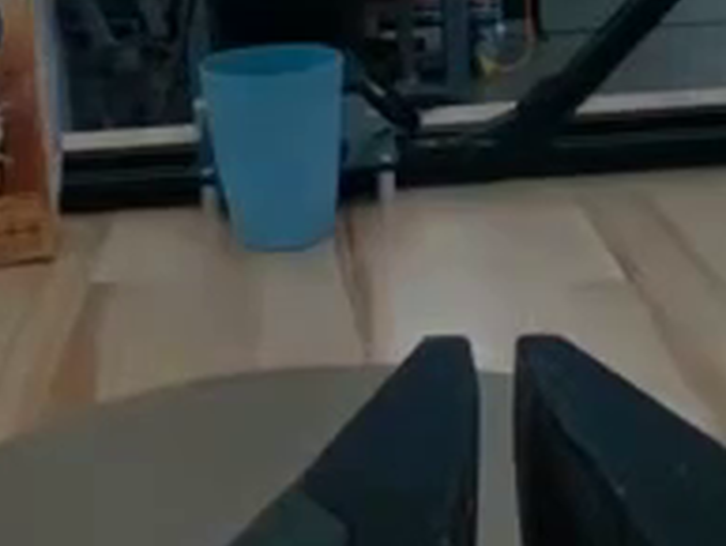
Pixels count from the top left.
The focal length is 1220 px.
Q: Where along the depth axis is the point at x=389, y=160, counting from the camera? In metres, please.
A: 0.765 m
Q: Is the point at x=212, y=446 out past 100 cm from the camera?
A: No
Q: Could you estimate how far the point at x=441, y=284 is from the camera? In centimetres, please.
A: 64.0 cm
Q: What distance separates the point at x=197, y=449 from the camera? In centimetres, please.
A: 49.4 cm
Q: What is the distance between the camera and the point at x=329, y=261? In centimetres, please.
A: 67.8 cm
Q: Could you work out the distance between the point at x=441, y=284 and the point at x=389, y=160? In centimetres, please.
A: 14.9 cm
